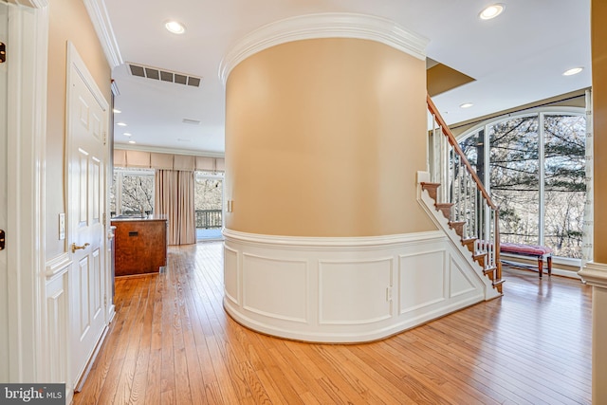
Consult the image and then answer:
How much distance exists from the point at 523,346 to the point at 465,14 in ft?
9.36

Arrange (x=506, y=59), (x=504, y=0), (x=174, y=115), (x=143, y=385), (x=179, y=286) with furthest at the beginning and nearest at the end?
(x=174, y=115) > (x=179, y=286) > (x=506, y=59) > (x=504, y=0) > (x=143, y=385)

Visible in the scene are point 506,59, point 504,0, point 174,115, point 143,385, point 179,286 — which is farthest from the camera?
point 174,115

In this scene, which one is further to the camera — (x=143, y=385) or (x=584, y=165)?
(x=584, y=165)

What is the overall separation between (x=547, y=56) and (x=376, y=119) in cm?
236

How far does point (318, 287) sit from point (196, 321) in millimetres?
1374

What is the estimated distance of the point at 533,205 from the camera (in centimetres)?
476

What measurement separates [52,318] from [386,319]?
2.32 metres

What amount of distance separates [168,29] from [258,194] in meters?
1.68

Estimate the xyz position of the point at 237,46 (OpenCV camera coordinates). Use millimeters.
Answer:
(-649, -1532, 2625)

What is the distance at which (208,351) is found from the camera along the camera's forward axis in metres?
2.16

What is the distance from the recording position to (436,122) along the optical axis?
121 inches

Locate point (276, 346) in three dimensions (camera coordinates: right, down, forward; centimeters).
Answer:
(-23, 120, 222)

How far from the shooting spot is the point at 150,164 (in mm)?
7176

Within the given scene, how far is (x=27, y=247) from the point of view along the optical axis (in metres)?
1.20

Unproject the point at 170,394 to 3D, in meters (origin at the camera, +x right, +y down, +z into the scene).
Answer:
(-0.84, 1.20, 1.67)

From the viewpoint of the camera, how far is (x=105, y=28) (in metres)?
2.23

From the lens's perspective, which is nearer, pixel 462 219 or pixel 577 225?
pixel 462 219

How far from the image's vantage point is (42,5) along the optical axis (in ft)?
4.03

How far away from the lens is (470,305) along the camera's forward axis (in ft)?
10.0

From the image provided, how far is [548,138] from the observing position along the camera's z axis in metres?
4.55

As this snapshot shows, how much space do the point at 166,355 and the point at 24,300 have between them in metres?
1.20
